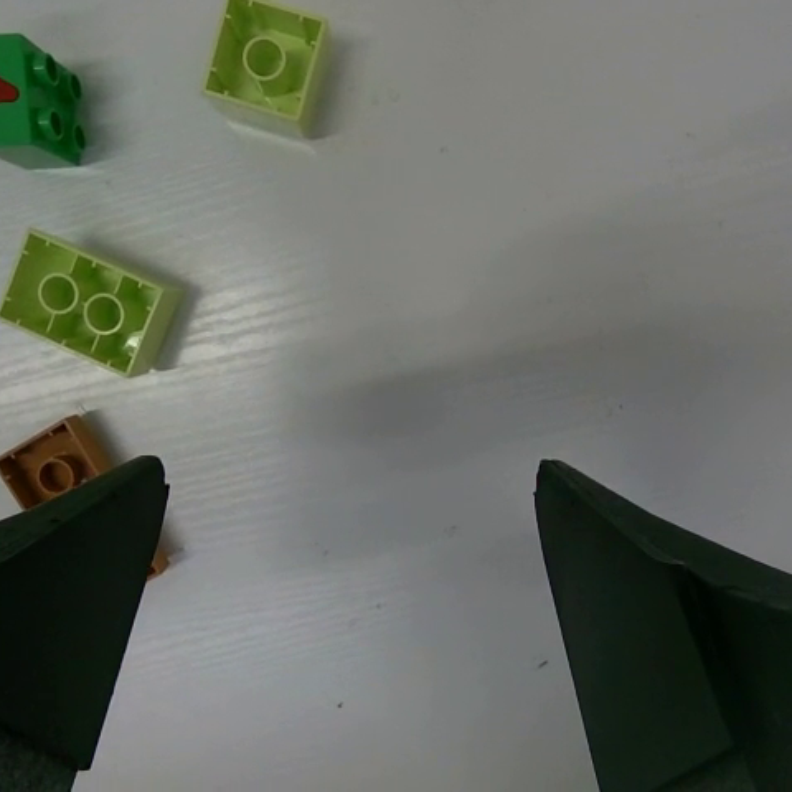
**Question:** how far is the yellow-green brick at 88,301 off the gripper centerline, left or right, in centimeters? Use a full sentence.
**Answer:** The left/right displacement of the yellow-green brick at 88,301 relative to the tool tip is 8.5 cm to the left.

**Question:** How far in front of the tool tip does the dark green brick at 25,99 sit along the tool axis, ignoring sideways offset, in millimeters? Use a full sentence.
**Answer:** Counting only the direction the gripper points, the dark green brick at 25,99 is ahead of the jaw tips by 106 mm.

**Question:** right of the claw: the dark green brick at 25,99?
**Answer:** no

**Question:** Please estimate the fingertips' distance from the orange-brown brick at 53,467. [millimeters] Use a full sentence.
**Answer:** Right now, the orange-brown brick at 53,467 is 132 mm from the gripper tips.

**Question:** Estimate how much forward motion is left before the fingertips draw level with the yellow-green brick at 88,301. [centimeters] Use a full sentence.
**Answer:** The forward offset of the yellow-green brick at 88,301 from the gripper's fingertips along the tool axis is 7.2 cm.

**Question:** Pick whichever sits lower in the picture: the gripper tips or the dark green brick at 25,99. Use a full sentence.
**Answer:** The gripper tips are lower in the picture.

